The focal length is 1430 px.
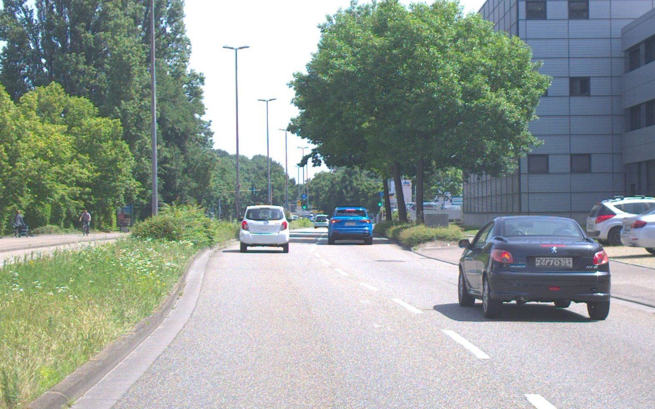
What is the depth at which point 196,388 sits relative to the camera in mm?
12023

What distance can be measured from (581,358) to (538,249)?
11.9ft

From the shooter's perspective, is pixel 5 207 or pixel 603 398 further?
pixel 5 207

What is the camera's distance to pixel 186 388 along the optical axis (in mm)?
11982

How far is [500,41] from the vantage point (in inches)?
2584

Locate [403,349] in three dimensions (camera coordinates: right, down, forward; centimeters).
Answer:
(82, 155, 1536)

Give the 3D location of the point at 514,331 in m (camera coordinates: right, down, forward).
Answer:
(2.29, 1.55, 17.49)

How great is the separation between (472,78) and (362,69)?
4862mm

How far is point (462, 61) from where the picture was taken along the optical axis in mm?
63168

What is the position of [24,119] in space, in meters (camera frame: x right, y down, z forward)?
(-16.28, -4.55, 77.05)

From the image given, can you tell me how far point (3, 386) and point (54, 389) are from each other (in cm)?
95

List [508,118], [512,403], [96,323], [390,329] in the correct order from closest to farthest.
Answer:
[512,403] → [96,323] → [390,329] → [508,118]

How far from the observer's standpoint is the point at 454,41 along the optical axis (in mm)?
63196

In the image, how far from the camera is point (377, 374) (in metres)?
13.1

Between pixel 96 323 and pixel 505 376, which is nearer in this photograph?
pixel 505 376

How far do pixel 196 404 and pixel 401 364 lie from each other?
132 inches

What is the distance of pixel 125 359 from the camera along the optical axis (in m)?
13.1

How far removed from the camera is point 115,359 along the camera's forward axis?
1302 cm

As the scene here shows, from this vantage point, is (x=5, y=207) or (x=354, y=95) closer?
(x=354, y=95)

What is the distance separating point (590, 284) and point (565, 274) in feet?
1.10

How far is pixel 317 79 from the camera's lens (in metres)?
67.6

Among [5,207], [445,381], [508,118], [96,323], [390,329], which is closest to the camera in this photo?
[445,381]

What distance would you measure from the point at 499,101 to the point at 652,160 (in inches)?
738
